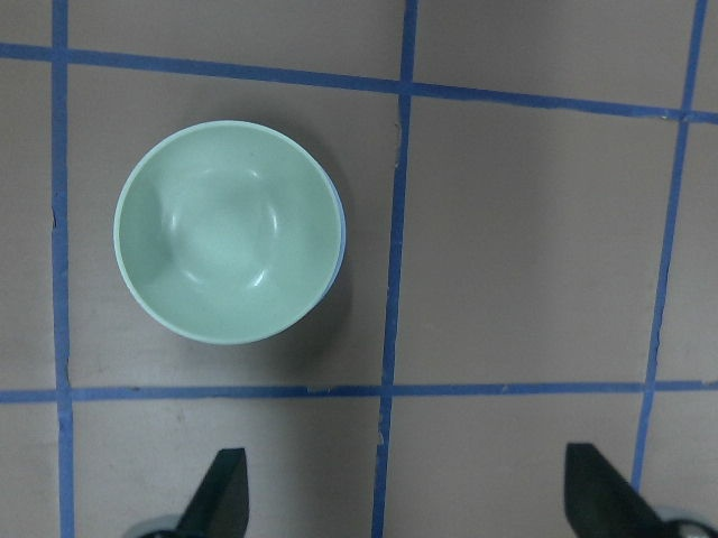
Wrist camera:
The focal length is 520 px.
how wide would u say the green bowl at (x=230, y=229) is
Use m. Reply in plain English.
The green bowl at (x=230, y=229) is roughly 0.137 m across.

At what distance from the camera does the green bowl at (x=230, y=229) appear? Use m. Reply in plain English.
From the lens, the green bowl at (x=230, y=229) is about 0.372 m away.

